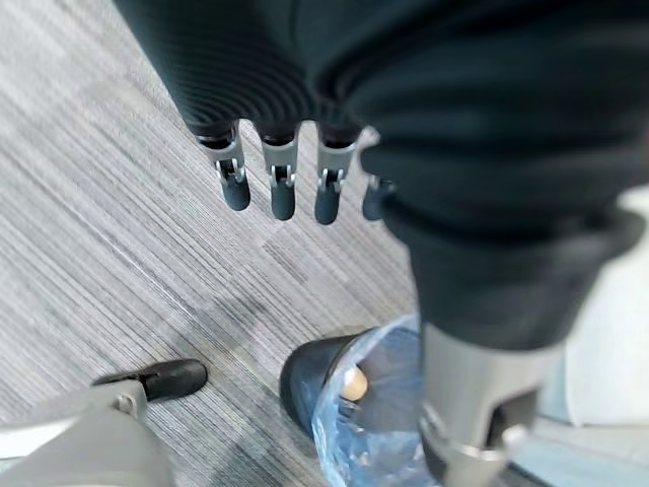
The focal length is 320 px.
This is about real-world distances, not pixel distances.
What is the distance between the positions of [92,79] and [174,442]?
63.0 centimetres

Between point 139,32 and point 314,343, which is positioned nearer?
point 139,32

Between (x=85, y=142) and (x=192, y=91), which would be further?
(x=85, y=142)

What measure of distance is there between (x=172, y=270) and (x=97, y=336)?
0.490 feet

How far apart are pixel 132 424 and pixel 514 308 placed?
0.877 ft

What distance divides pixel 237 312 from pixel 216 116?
0.51 m

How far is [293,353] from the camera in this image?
59.0 centimetres

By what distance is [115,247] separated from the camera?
0.53m

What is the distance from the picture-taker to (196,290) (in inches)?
21.88

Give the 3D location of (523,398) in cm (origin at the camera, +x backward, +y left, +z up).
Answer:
(-6.0, -3.6, -2.6)

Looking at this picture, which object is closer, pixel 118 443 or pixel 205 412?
pixel 118 443

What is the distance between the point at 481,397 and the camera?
2.47 inches

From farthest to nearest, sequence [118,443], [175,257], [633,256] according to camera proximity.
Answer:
[175,257]
[633,256]
[118,443]

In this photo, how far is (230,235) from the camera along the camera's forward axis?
22.97 inches

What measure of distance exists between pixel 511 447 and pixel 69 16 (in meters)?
0.84

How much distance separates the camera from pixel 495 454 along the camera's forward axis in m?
0.07

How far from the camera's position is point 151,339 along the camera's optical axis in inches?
20.81

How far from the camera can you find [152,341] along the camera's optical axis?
0.53 m

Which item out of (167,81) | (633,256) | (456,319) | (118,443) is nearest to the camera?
(456,319)

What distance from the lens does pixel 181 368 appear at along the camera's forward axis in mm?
504

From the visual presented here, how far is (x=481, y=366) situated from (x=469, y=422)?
16mm

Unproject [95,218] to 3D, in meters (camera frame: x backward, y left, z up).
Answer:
(-0.528, 0.389, 0.071)

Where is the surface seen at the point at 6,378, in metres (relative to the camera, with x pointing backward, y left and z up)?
(-0.469, 0.484, -0.174)
